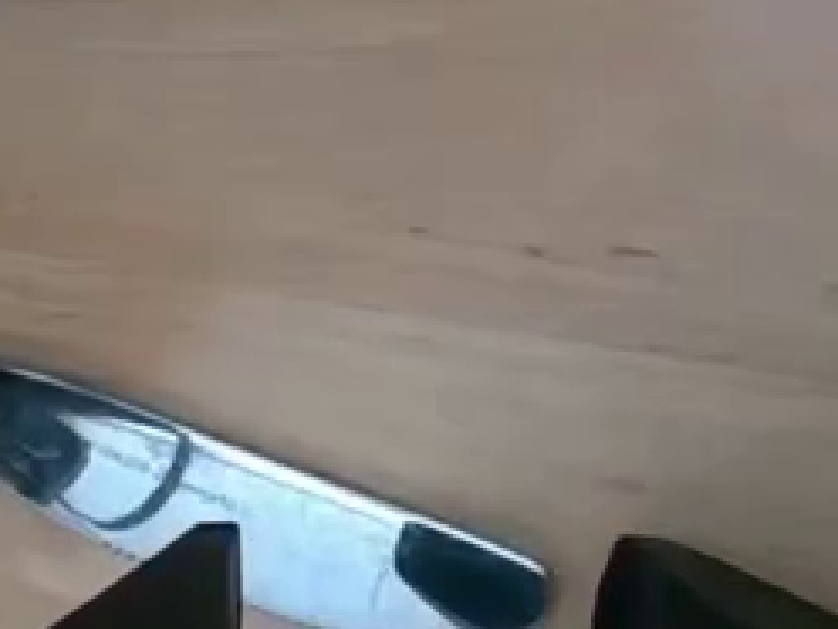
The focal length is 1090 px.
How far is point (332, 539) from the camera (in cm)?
10.7
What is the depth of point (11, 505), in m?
0.13
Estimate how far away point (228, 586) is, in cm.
9.0
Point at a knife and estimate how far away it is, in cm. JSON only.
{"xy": [359, 569], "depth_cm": 10.5}
